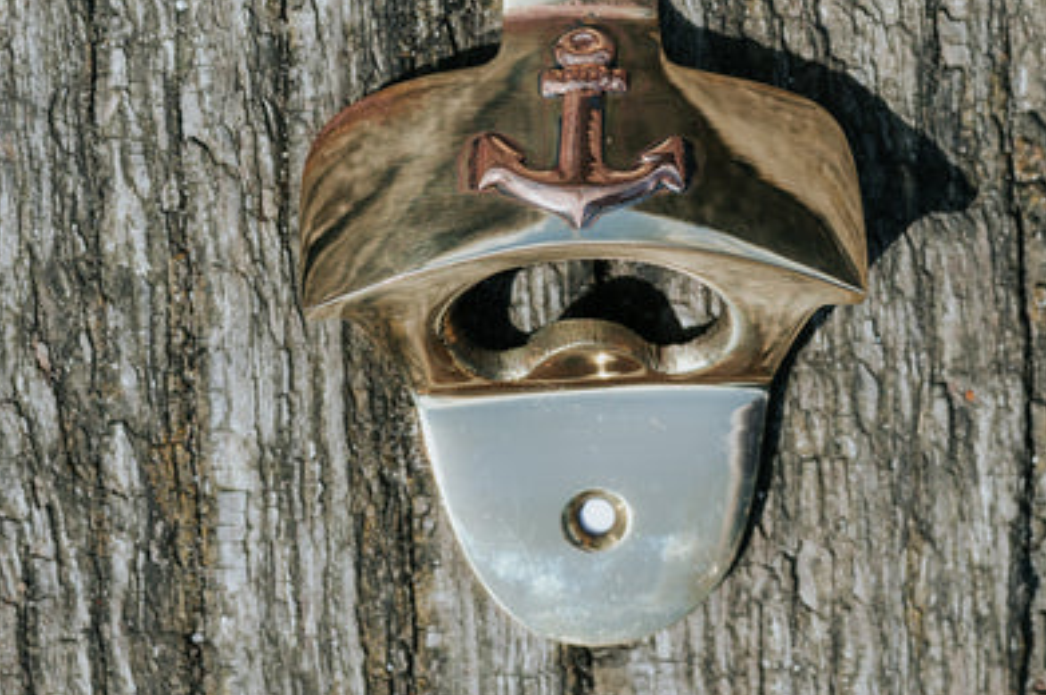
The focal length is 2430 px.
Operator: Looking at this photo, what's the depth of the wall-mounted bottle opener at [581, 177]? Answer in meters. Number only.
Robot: 0.299
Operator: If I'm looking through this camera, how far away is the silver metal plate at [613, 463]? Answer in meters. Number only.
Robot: 0.323
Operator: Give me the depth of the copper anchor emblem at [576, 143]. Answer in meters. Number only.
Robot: 0.301
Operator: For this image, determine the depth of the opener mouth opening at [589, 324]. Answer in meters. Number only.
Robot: 0.319
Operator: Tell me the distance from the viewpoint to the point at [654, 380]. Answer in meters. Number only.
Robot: 0.320
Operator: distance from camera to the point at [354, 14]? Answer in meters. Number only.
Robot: 0.325
